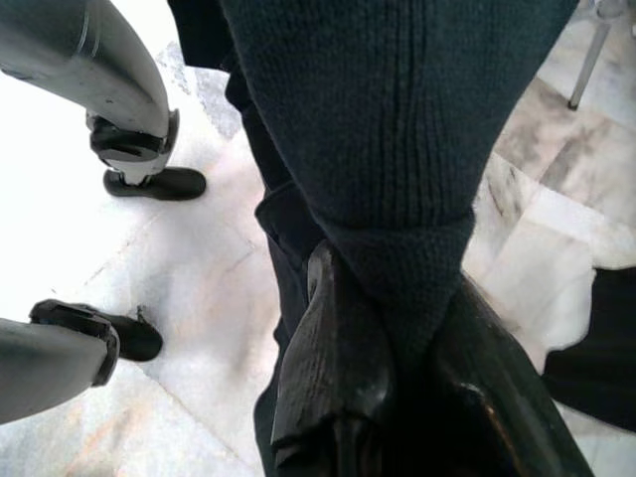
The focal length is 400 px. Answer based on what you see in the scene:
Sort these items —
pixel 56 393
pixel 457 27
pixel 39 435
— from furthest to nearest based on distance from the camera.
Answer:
pixel 39 435 > pixel 56 393 > pixel 457 27

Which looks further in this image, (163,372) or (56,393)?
(163,372)

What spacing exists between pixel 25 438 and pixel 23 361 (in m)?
0.478

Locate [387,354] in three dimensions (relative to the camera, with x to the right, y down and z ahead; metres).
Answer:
(0.010, 0.017, 0.056)

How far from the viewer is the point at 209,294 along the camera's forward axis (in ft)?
2.478

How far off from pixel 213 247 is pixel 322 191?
2.427 ft

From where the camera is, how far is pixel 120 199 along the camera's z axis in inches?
29.15

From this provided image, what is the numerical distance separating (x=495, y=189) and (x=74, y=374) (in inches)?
36.11

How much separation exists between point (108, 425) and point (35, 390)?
0.427 m

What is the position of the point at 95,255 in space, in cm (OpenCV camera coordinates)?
(-39.7, 4.1, 71.1)

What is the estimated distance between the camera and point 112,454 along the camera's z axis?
665 mm

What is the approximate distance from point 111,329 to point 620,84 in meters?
1.394

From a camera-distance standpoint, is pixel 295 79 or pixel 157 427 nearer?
pixel 295 79

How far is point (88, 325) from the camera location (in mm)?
411

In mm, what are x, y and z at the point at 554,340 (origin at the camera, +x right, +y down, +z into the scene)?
(553, 252, 940)

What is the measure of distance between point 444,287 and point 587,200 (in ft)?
3.915

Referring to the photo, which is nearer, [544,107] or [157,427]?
[157,427]

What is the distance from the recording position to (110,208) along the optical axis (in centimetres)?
73.4

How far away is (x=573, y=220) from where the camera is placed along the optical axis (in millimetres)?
1014

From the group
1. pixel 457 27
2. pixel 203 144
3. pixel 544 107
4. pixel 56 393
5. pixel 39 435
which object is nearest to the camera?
pixel 457 27

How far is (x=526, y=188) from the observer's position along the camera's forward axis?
3.254ft

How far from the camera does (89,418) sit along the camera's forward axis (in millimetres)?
665

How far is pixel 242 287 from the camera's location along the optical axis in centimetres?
77.6
